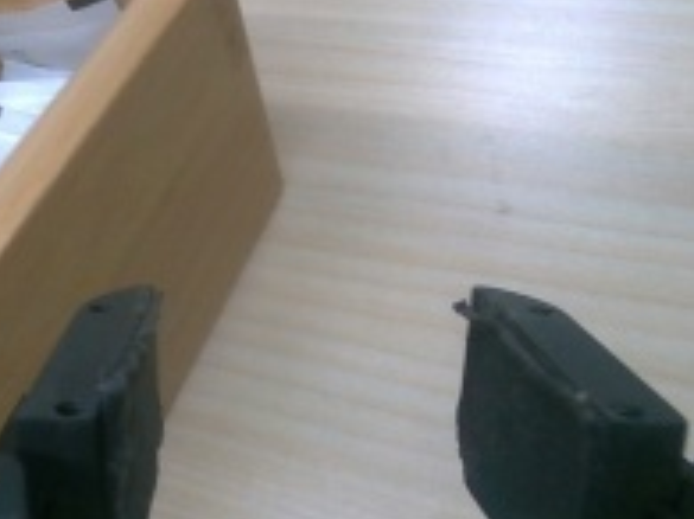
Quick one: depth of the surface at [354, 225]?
21.2 cm.
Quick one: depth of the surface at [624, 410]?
7.3 cm.
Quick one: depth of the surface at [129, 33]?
14.9 cm.
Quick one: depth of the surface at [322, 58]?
26.1 cm.
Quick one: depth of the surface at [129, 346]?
8.2 cm.
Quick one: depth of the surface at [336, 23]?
27.2 cm.
